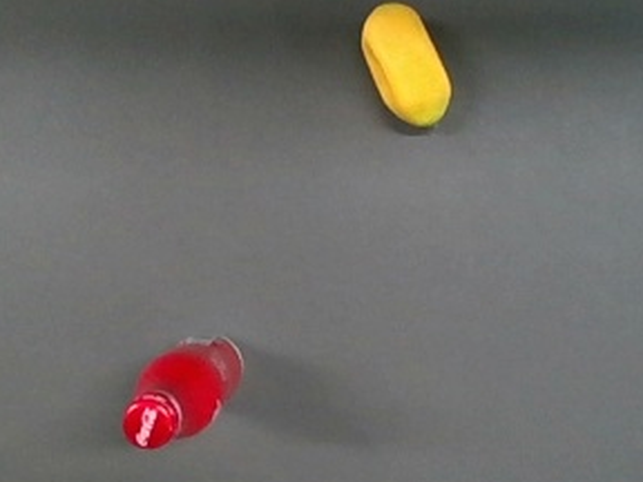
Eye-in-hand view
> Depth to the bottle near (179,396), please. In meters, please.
Around 0.503 meters.
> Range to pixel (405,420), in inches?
Around 25.2 inches.
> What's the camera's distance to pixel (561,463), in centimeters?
Around 63.9 centimeters.
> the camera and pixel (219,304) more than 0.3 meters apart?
Yes.
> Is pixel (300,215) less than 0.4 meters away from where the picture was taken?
No.
